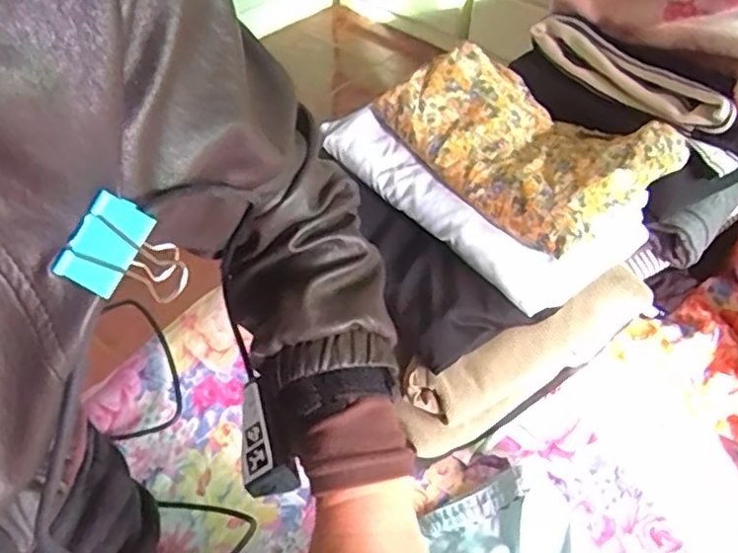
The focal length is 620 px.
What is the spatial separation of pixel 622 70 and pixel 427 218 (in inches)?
8.77

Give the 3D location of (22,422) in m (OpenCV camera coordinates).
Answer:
(-0.122, 0.051, 0.228)

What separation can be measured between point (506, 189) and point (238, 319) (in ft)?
0.741

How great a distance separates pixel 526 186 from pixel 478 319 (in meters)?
0.110

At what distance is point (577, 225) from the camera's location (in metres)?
0.446

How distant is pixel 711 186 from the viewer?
52.3cm

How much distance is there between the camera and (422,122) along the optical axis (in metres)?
0.537

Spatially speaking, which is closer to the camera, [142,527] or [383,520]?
[383,520]

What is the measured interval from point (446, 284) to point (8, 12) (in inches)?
14.32

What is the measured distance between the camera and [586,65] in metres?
0.569

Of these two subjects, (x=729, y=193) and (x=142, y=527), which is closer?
(x=142, y=527)

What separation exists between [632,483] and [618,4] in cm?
43.4

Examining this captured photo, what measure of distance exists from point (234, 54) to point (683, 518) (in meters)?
0.503

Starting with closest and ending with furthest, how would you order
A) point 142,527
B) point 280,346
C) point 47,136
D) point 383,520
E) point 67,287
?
point 47,136 < point 67,287 < point 383,520 < point 280,346 < point 142,527

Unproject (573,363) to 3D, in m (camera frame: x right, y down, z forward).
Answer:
(0.190, 0.081, 0.563)

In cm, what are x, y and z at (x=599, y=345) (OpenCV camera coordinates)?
(21.2, 6.3, 55.6)

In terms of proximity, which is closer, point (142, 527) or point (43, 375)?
point (43, 375)

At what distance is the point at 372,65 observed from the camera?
2210 mm

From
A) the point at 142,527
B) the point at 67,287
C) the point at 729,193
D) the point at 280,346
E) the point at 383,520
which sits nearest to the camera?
the point at 67,287

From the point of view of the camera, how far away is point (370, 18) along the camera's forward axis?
6.939 feet

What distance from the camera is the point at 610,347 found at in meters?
0.602

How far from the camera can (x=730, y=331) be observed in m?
0.589

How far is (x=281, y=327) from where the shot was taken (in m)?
0.360
